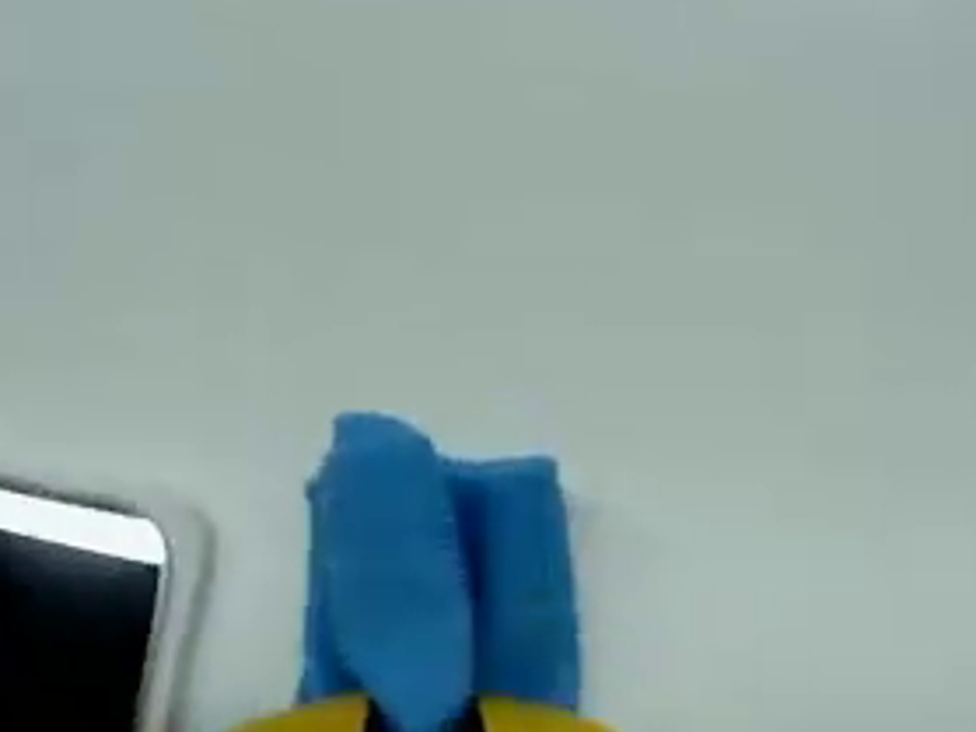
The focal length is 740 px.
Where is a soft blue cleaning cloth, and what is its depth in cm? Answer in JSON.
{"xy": [442, 600], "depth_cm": 10.6}
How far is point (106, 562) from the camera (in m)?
0.146
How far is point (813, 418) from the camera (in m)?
0.132
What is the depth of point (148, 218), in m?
0.196
